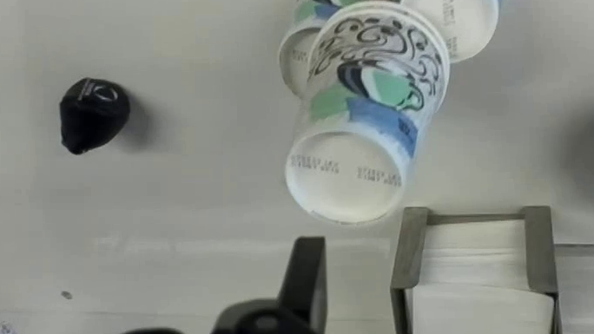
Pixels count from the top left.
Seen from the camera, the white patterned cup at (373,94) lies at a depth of 323 millimeters.
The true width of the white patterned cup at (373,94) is 69 millimeters.
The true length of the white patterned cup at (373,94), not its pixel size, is 129 millimeters.
